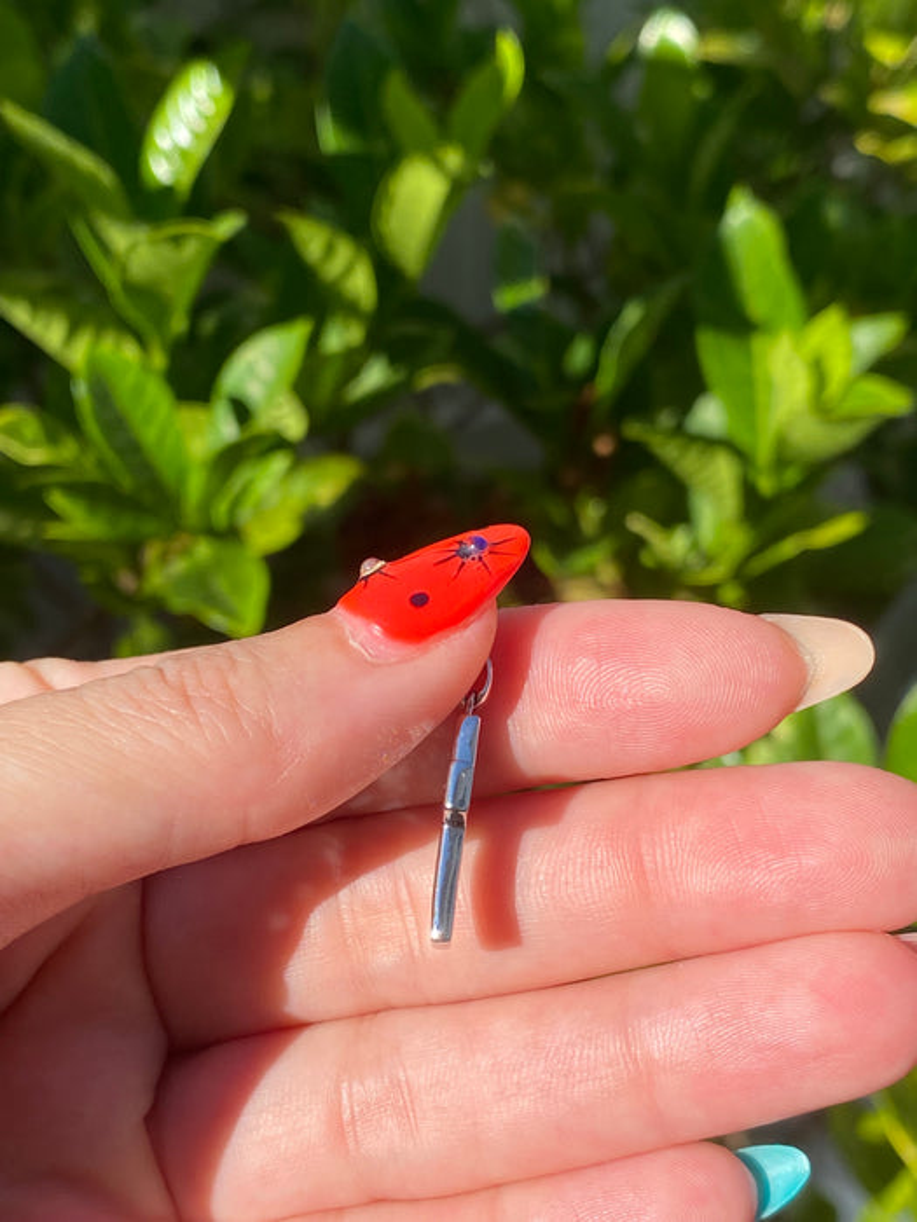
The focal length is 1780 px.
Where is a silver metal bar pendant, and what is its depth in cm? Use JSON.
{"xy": [458, 812], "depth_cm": 15.7}
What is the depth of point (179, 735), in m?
0.148
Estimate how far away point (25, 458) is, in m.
0.186
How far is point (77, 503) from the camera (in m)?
0.185
